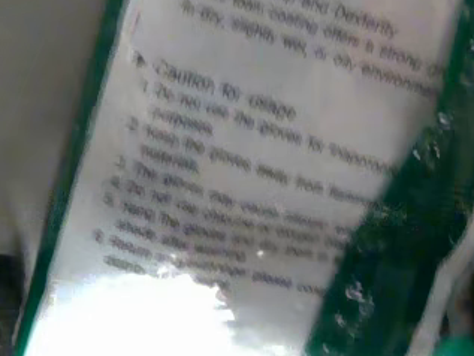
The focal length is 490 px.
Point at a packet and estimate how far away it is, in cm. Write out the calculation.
Position in the image: (266, 69)
Opposite edges: (92, 65), (407, 149)
Size in pixels = sqrt((407 - 92)**2 + (149 - 65)**2) = 326 px
Physical size ~ 5.8 cm
Depth = focal length * physical size / size in pixels = 490 * 5.8 / 326 = 8.7 cm
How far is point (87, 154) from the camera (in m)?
0.086
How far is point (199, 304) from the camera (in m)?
0.091
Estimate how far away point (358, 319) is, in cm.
9.3
